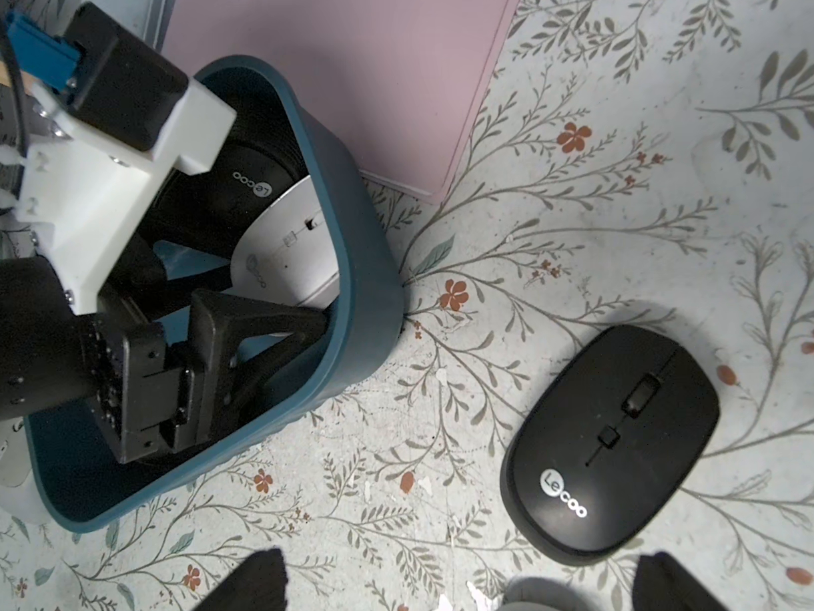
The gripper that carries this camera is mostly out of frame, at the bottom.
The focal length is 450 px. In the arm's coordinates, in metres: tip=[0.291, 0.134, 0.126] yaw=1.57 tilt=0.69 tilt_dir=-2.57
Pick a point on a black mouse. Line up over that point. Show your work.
Black mouse: pixel (614, 434)
Going straight down, the gripper lands at: (557, 483)
Error right in the image ~ 0.021 m
Error up in the image ~ 0.018 m
Image right, in the arm's axes = (cos(yaw), sin(yaw)) = (cos(1.57), sin(1.57)) = (0.001, 1.000)
Image up, in the arm's axes = (-sin(yaw), cos(yaw)) = (-1.000, 0.001)
Move = error right * image right + error up * image up = 0.021 * (0.001, 1.000) + 0.018 * (-1.000, 0.001) = (-0.018, 0.021) m
New position = tip + move = (0.291, 0.134) + (-0.018, 0.021) = (0.273, 0.155) m
Length of the move = sqrt((-0.018)**2 + 0.021**2) = 0.028 m
Lined up already (within 0.02 m)? 0.028 >= 0.02, so no
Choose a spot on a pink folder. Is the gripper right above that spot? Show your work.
Pink folder: pixel (373, 11)
Going straight down, the gripper lands at: (557, 483)
Error right in the image ~ -0.105 m
Error up in the image ~ 0.227 m
Image right, in the arm's axes = (cos(yaw), sin(yaw)) = (cos(1.57), sin(1.57)) = (0.001, 1.000)
Image up, in the arm's axes = (-sin(yaw), cos(yaw)) = (-1.000, 0.001)
Move = error right * image right + error up * image up = -0.105 * (0.001, 1.000) + 0.227 * (-1.000, 0.001) = (-0.227, -0.105) m
New position = tip + move = (0.291, 0.134) + (-0.227, -0.105) = (0.064, 0.029) m
Length of the move = sqrt((-0.227)**2 + (-0.105)**2) = 0.250 m
Lined up (within 0.02 m)? 0.250 >= 0.02, so no
